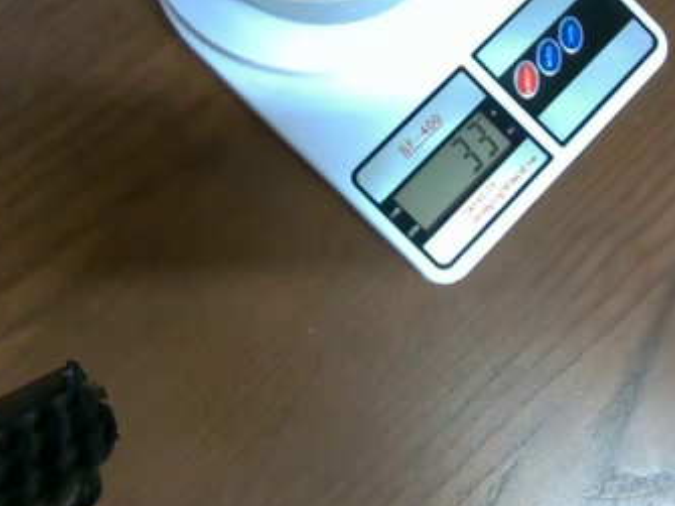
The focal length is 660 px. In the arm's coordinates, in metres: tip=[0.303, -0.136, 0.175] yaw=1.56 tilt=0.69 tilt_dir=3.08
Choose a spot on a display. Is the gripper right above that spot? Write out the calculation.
Display: at (464, 158)
Going straight down, the gripper lands at: (406, 364)
Error right in the picture ≈ 0.023 m
Error up in the picture ≈ 0.083 m
Picture right, in the arm's axes = (cos(yaw), sin(yaw)) = (cos(1.56), sin(1.56)) = (0.011, 1.000)
Picture up, in the arm's axes = (-sin(yaw), cos(yaw)) = (-1.000, 0.011)
Move = error right × picture right + error up × picture up = 0.023 × (0.011, 1.000) + 0.083 × (-1.000, 0.011) = (-0.083, 0.024) m
Target = tip + move = (0.303, -0.136) + (-0.083, 0.024) = (0.220, -0.112) m
Distance to move = √((-0.083)² + 0.024²) = 0.086 m
Lined up (within 0.02 m)? 0.086 ≥ 0.02, so no
